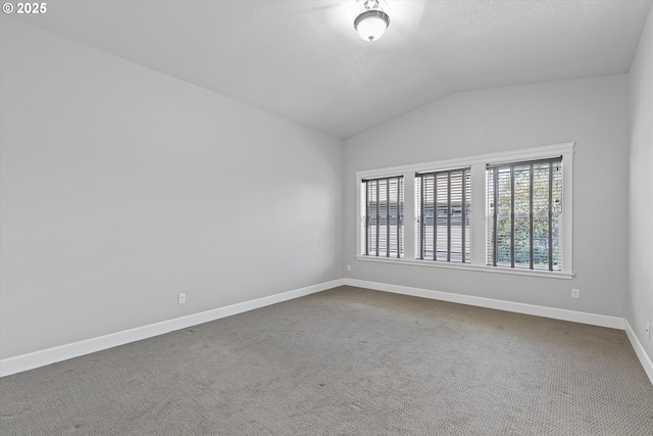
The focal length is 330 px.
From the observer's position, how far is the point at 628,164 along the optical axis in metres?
3.60

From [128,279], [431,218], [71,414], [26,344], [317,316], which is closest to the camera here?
[71,414]

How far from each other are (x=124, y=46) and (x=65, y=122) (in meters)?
0.92

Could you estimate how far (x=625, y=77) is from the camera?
3656mm

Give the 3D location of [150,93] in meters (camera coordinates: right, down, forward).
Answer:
(-1.93, -1.37, 3.58)

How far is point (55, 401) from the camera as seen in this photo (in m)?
2.30

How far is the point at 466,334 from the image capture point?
11.7ft

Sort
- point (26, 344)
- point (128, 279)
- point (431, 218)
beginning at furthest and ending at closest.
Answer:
point (431, 218)
point (128, 279)
point (26, 344)

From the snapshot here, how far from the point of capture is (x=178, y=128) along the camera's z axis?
3.82 meters

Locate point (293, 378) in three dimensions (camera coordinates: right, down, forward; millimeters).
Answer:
(-266, 1284, 2611)

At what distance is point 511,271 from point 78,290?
16.5ft

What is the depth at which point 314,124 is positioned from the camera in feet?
17.9

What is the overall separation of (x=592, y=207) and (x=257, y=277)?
4328mm

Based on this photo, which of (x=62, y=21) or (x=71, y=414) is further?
(x=62, y=21)

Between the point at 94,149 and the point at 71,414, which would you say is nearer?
the point at 71,414

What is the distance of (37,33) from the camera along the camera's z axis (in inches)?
112

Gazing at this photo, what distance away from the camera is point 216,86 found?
159 inches

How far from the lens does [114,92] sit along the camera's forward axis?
3.31 m

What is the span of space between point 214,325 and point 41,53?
10.4 feet

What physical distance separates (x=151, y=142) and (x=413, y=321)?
370cm

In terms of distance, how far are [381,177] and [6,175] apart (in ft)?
15.8

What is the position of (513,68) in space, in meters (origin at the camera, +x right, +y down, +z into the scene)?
(2.23, -1.77, 3.87)
